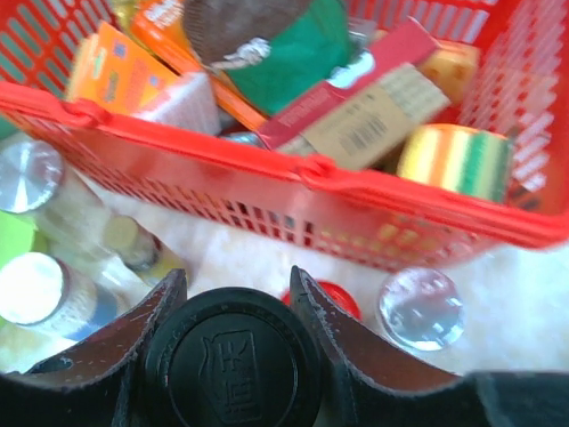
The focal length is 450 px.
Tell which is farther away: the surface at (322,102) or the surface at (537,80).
The surface at (322,102)
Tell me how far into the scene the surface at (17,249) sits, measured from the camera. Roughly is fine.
0.49 m
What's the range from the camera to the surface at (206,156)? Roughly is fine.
0.27 m
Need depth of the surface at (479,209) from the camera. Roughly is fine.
0.24 m
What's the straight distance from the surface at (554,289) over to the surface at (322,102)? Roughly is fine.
0.30 m
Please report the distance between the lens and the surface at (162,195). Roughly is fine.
0.45 m
